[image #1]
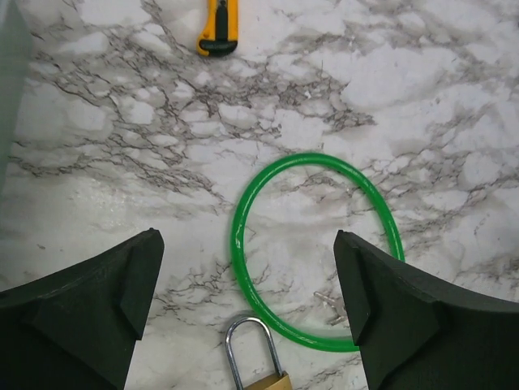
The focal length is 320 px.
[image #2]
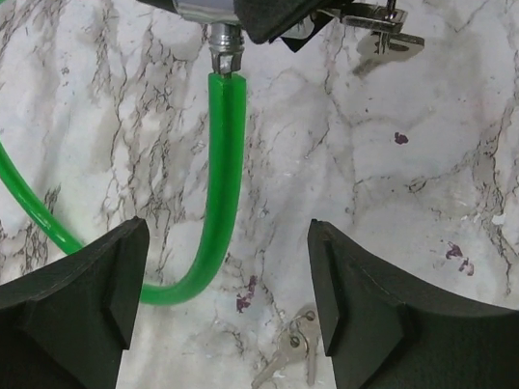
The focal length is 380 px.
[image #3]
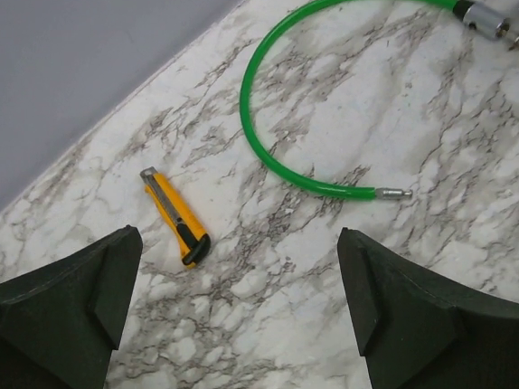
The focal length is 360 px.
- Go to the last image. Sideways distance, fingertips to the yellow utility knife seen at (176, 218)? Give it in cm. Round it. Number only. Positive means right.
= -8
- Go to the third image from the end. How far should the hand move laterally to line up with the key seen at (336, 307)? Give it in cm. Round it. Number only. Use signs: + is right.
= +9
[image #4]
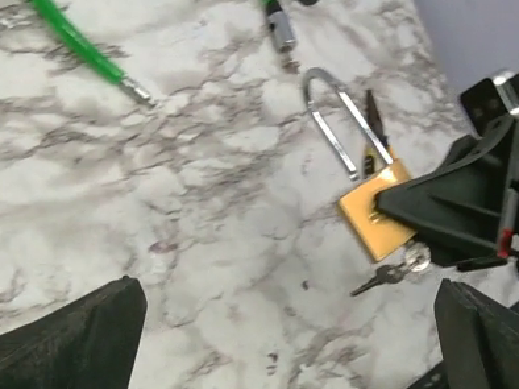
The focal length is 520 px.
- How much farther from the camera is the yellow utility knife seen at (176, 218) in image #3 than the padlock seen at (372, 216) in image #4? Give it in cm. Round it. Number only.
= 8
